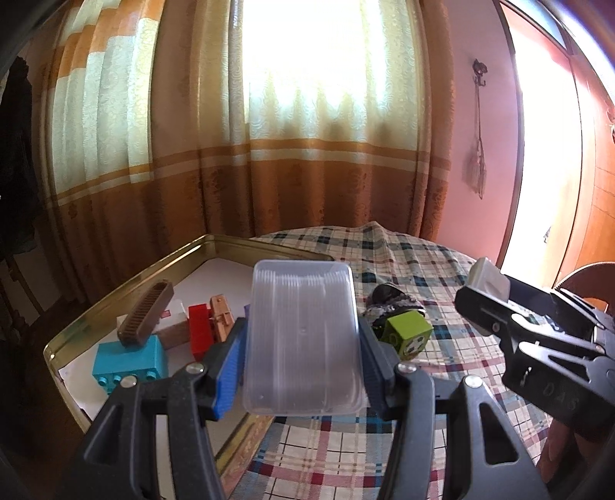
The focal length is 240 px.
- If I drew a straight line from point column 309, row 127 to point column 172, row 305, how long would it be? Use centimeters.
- About 58.6 cm.
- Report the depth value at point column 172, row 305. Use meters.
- About 0.210 m.
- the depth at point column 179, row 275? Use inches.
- About 11.3 in.
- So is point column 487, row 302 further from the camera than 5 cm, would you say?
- Yes.
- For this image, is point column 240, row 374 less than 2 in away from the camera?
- No.
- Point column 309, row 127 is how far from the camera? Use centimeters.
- About 58.4 cm.
